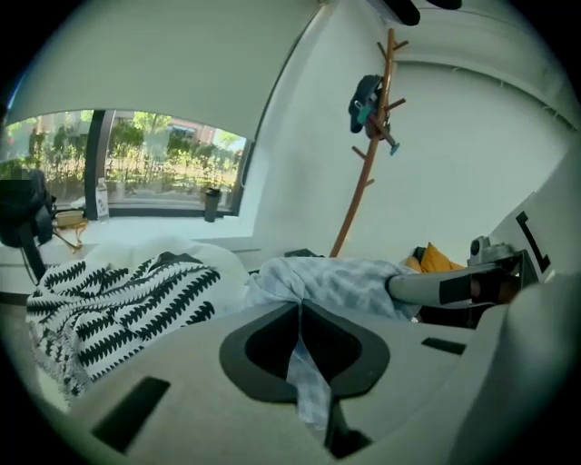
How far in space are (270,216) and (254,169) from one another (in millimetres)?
303

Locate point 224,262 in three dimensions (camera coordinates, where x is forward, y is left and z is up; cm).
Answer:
(47.7, 26.1, -11.6)

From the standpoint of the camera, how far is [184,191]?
698 millimetres

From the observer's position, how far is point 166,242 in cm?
39.1

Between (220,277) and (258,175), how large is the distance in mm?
582

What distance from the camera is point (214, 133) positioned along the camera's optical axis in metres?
0.66

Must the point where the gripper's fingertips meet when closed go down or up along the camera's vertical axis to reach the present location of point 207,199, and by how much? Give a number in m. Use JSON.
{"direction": "up", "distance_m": 0.241}

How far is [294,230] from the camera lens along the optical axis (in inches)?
39.51

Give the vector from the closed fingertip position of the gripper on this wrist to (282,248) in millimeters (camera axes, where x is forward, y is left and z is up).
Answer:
(893, 91, -74)

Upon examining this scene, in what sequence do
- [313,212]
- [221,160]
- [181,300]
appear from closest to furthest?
1. [181,300]
2. [221,160]
3. [313,212]

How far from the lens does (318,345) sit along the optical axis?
7.6 cm

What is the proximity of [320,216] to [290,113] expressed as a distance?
2.555 feet

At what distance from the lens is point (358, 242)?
129.7 centimetres

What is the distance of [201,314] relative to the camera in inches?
10.14

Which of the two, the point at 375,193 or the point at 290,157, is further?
the point at 375,193

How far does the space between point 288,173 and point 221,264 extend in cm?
60.4

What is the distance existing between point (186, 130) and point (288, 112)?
0.58m

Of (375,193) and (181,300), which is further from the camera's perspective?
(375,193)

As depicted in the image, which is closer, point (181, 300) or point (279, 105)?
point (181, 300)

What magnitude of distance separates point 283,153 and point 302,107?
30.2cm

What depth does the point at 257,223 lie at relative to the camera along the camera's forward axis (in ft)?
2.53

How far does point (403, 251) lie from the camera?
1006 mm

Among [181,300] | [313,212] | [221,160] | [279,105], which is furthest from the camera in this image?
[313,212]

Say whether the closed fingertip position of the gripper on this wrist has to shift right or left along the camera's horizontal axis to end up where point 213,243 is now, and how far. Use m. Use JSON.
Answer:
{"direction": "left", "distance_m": 0.414}

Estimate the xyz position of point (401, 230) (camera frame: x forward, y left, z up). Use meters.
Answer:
(1.018, -0.939, 0.009)

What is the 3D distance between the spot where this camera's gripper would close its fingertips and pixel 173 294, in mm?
381

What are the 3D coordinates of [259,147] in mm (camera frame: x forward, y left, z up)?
(736, 210, 504)
